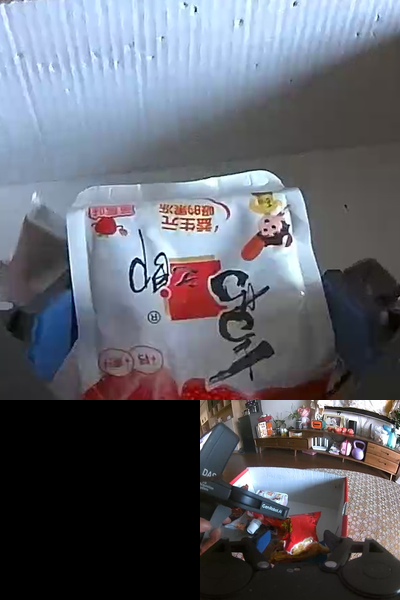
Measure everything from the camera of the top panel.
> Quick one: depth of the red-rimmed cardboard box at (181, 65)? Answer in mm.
The z-distance from the camera to the red-rimmed cardboard box at (181, 65) is 205 millimeters.
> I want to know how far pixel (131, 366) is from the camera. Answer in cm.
The depth of pixel (131, 366) is 12.5 centimeters.
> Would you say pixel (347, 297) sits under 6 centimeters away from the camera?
No.
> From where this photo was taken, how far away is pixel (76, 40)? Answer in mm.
The z-distance from the camera to pixel (76, 40) is 185 millimeters.
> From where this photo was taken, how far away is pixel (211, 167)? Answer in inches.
The camera sees pixel (211, 167) at a depth of 10.4 inches.
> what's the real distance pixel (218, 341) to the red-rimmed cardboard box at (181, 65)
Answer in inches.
The estimated distance from the red-rimmed cardboard box at (181, 65) to pixel (218, 341) is 4.6 inches.
